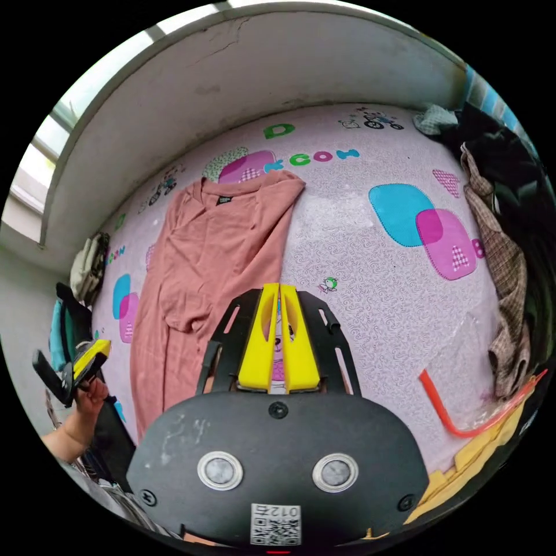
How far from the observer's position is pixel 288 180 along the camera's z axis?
25.7cm

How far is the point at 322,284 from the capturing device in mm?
226

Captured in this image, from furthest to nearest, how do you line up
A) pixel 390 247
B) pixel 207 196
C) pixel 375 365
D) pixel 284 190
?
pixel 207 196
pixel 284 190
pixel 390 247
pixel 375 365

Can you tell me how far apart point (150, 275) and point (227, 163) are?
1.169ft

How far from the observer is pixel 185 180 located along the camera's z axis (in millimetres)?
395

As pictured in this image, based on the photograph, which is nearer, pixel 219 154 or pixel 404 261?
pixel 404 261

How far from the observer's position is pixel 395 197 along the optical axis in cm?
22.6

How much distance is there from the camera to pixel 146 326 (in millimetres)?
288

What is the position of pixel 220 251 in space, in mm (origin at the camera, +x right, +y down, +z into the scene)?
(-101, -55, 271)

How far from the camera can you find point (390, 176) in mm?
239

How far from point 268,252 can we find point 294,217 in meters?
0.08

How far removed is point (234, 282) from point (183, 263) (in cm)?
12.8

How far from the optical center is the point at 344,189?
25.4 centimetres

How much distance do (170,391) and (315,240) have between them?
0.40 meters

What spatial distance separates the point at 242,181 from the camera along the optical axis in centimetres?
31.7

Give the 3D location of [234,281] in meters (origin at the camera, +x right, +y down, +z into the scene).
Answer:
(-0.068, -0.002, 0.248)

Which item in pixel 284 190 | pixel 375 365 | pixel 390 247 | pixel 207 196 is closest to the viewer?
pixel 375 365

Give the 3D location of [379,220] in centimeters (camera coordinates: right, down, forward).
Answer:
(16.8, -10.3, 22.6)

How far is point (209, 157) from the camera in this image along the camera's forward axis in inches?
15.58

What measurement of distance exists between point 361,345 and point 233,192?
1.203 feet

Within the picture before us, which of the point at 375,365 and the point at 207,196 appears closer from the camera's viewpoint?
the point at 375,365

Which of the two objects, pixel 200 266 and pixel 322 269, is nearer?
pixel 322 269

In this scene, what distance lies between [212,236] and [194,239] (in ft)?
0.14
